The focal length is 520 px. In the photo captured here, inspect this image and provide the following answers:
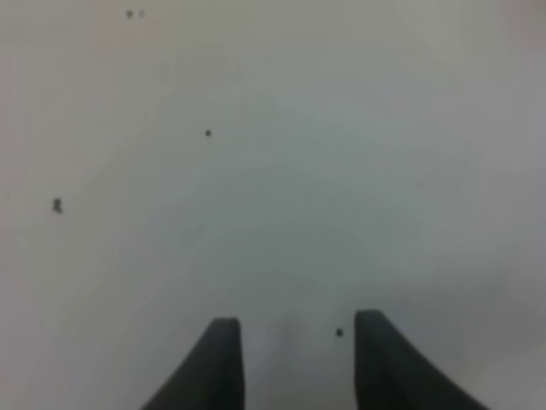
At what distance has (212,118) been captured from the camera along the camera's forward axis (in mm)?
235

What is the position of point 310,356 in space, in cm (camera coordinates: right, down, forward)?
(1.4, 6.0, 20.6)

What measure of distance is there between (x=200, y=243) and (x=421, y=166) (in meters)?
0.111

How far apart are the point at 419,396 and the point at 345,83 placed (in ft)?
0.638

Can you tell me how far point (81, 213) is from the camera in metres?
0.209

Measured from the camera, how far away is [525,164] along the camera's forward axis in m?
0.260

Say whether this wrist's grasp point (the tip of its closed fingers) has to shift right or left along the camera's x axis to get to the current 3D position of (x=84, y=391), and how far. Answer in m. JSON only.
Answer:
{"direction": "left", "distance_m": 0.070}

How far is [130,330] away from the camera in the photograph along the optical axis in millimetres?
196

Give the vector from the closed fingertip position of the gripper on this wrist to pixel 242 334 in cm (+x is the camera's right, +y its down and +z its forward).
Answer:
(-1.5, 2.1, 8.5)

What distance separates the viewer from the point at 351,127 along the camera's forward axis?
0.811 feet

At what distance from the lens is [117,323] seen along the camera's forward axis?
0.196m

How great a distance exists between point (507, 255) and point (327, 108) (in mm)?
106

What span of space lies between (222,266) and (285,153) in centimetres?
6.0

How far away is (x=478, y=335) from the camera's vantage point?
0.222 meters

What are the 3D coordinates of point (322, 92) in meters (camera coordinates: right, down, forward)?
(0.023, -0.054, 0.250)

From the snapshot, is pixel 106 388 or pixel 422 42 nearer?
pixel 106 388

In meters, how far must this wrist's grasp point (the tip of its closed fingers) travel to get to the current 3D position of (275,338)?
0.089

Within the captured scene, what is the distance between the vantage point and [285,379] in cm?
20.2

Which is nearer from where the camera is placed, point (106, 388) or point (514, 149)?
point (106, 388)

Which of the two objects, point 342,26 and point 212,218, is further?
point 342,26

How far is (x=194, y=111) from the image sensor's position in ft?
0.769

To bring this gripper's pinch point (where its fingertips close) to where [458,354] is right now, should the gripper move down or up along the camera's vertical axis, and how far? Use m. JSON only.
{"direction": "down", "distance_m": 0.032}

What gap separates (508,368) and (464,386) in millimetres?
22

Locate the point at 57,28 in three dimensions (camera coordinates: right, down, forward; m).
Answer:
(-0.098, -0.079, 0.236)
